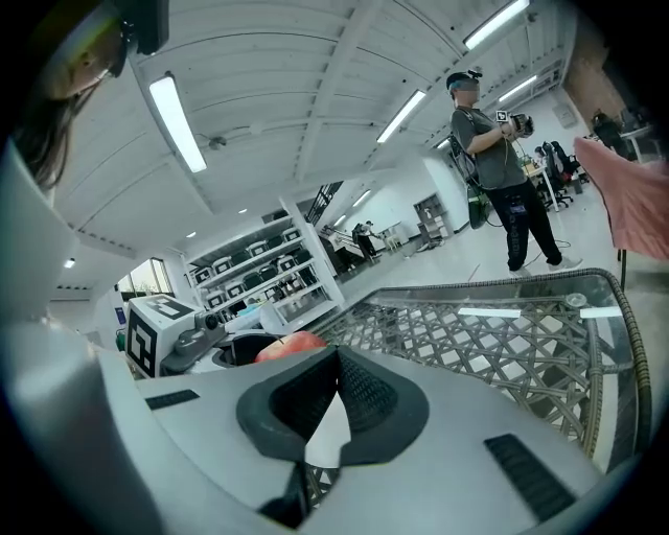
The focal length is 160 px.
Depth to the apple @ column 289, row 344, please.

About 13.9 centimeters.

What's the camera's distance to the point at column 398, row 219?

About 530.9 centimeters.

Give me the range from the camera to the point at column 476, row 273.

About 151.8 centimeters.

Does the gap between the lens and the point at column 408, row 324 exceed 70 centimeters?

No.

